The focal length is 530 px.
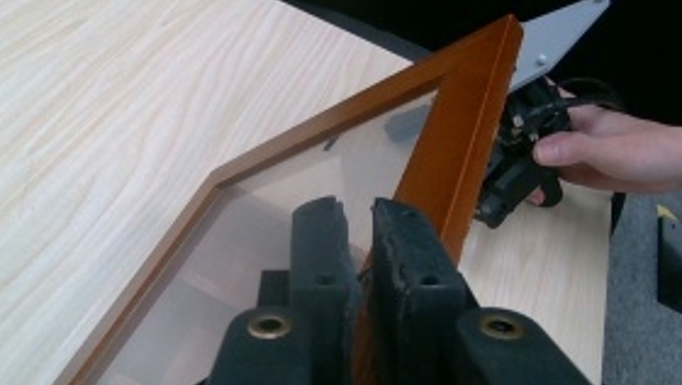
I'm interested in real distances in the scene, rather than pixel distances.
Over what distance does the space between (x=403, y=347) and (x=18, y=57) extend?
0.44 m

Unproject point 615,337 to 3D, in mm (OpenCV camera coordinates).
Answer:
(705, 376, 1397)

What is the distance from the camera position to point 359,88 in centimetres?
49.6

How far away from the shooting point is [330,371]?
0.08 metres

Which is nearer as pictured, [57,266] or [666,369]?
[57,266]

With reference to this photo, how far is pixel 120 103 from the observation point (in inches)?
15.91

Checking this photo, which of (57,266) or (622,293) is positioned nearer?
(57,266)

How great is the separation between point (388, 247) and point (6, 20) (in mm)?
459

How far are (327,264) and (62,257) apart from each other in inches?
11.46

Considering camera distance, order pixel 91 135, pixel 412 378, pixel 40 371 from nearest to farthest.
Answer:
1. pixel 412 378
2. pixel 40 371
3. pixel 91 135

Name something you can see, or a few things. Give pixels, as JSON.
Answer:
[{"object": "clear pane", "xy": [276, 210]}]

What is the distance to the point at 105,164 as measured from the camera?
367 millimetres

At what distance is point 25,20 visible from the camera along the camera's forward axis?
1.397ft

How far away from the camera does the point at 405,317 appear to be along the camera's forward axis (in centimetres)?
7.8

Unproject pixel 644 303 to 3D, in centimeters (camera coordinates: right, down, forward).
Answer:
(83.3, 30.7, 150.1)

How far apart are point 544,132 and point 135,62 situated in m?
0.32

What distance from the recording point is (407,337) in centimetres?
7.8

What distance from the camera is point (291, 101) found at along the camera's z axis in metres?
0.46
